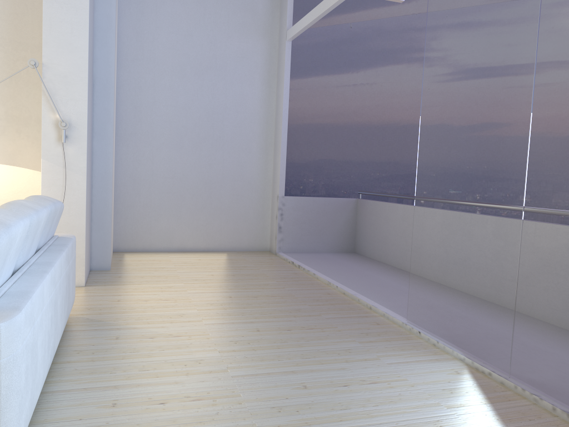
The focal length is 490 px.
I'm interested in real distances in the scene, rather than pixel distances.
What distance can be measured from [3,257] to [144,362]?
3.90ft

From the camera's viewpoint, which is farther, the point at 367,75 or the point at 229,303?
the point at 367,75

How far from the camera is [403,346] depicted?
3.12m

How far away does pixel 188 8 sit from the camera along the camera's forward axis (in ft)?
20.2

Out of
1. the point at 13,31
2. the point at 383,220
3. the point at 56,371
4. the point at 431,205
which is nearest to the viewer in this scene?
the point at 56,371

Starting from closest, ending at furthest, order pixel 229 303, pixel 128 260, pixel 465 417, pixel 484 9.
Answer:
1. pixel 465 417
2. pixel 484 9
3. pixel 229 303
4. pixel 128 260

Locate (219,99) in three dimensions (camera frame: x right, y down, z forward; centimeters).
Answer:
(-84, -148, 638)

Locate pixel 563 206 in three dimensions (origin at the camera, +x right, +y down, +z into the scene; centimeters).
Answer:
(130, -3, 229)

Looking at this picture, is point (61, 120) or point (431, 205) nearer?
point (431, 205)

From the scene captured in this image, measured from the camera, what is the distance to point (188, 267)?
17.6 feet

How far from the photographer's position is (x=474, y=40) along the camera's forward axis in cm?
290

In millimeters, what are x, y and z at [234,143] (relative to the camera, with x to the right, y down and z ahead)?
(-655, -925, 6488)

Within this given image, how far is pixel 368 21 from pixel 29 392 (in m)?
8.95

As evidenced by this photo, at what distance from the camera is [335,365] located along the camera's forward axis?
2754 millimetres

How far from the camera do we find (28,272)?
2.13 m

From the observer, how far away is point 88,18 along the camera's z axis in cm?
410

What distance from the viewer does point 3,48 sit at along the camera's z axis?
14.9ft

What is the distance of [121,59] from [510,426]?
558 cm

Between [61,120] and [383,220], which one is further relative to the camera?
[383,220]

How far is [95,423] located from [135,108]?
4.72 m

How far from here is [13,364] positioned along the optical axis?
1506 millimetres

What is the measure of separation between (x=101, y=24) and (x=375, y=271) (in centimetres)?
379

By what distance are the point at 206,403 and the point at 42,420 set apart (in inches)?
26.4
